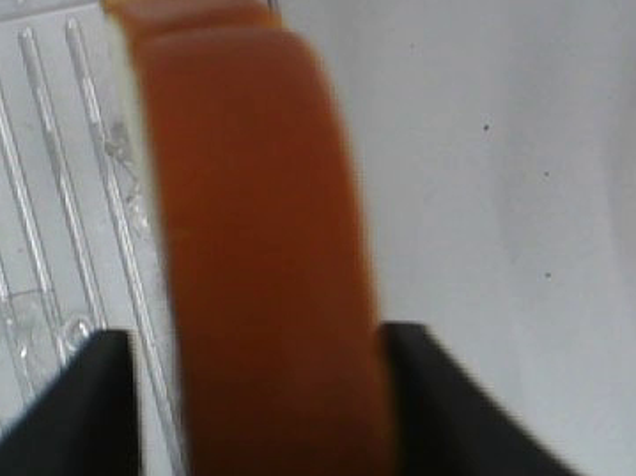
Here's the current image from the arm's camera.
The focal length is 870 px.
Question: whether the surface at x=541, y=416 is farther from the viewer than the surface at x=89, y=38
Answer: Yes

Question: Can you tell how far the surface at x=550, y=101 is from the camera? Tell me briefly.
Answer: 8.3 in from the camera.

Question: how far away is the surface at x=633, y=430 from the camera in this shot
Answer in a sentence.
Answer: The depth is 9.2 in.

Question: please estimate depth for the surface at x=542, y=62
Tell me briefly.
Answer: Maybe 8.2 in.

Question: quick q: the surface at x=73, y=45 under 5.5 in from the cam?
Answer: No

